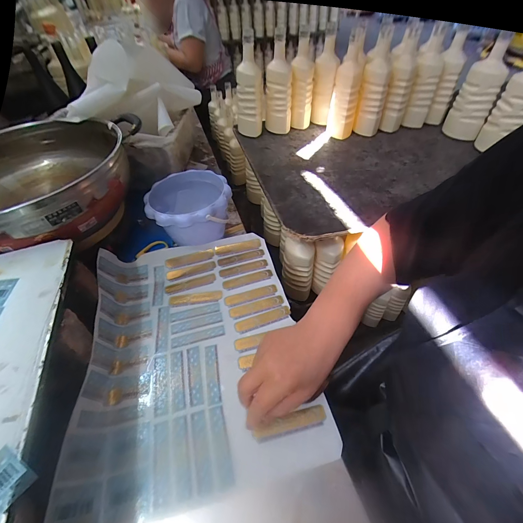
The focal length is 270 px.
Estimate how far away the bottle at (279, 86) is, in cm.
81.5
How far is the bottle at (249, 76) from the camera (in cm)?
80.7
